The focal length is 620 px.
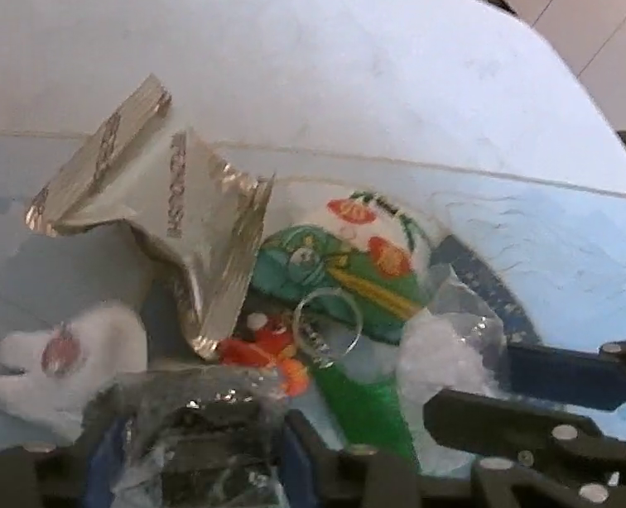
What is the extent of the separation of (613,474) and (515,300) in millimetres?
238

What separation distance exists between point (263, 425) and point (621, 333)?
1.163 feet

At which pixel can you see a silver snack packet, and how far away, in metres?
(170, 211), 0.229 metres

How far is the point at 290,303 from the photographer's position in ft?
0.846

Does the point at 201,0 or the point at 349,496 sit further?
the point at 201,0

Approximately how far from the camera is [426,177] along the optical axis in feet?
1.276

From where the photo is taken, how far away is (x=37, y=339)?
0.195 meters

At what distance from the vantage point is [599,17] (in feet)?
6.774

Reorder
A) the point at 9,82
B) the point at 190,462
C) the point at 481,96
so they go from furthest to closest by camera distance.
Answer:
the point at 481,96, the point at 9,82, the point at 190,462

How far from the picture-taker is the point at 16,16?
313 millimetres

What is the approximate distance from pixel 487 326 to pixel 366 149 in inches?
7.52

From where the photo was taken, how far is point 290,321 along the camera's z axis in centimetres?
25.7

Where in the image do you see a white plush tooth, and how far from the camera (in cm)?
(74,375), 18.5 cm

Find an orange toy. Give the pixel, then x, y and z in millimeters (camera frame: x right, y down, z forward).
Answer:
(269,352), at (-17, 40, 248)

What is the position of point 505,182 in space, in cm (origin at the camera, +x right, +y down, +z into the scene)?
(14.1, -5.2, 43.4)

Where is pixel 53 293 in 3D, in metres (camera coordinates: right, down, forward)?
(-0.103, 0.015, 0.231)

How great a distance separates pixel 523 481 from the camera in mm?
90

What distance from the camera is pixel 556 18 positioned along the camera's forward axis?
7.366 ft

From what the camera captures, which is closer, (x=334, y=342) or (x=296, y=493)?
(x=296, y=493)

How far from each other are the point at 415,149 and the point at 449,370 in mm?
236
